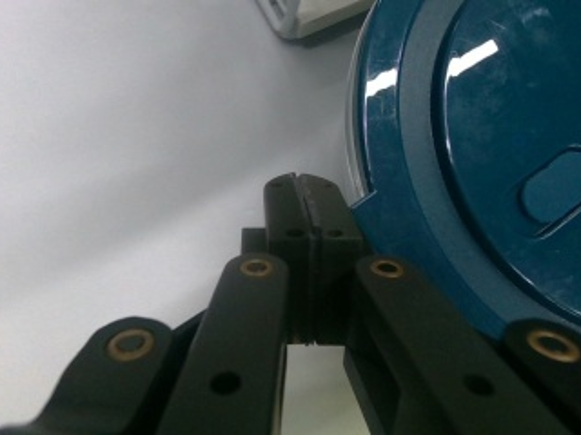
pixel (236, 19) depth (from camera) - 16.3 centimeters.
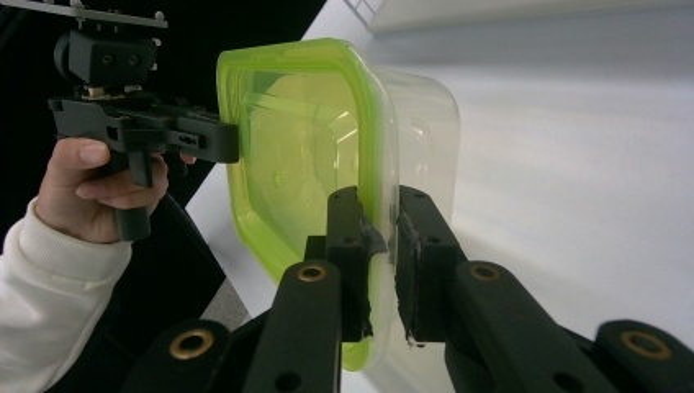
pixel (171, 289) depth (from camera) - 122.2 centimeters.
